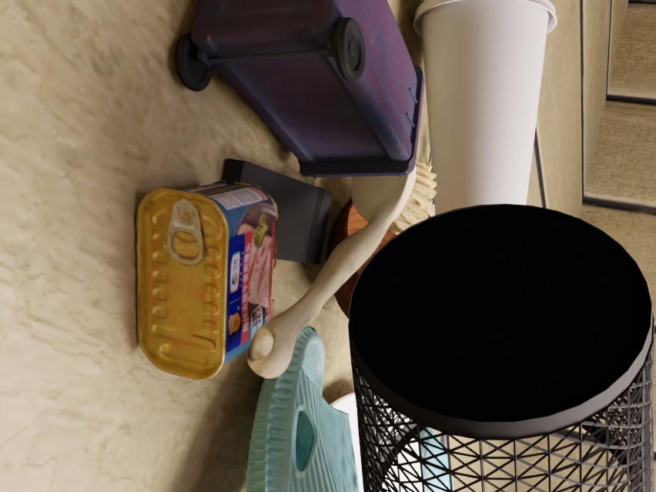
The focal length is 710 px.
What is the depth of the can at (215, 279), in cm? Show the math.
Edge pixels: (206, 185), (206, 379)
Physical size across the line of sight ≈ 10.5 cm
Apparent size = 379 - 185 = 194 px
Depth = focal length × physical size / apparent size = 710 × 10.5 / 194 = 38.4 cm
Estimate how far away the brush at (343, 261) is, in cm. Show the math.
Edge pixels: (390, 176), (262, 377)
Physical size across the line of sight ≈ 15.7 cm
Apparent size = √((390 - 262)² + (377 - 176)²) = 238 px
Depth = focal length × physical size / apparent size = 710 × 15.7 / 238 = 46.8 cm
